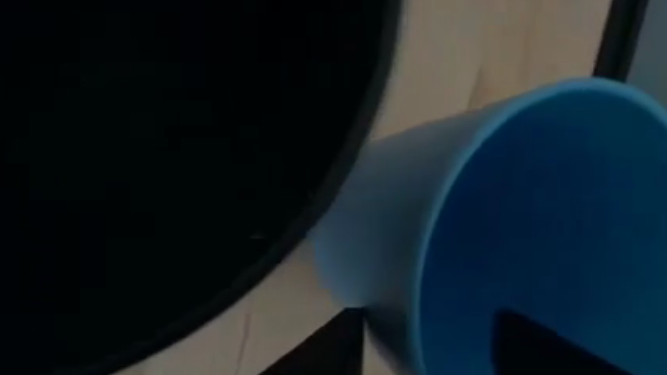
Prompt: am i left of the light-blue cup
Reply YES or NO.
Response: YES

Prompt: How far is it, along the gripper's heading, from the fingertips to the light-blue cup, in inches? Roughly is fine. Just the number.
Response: 2

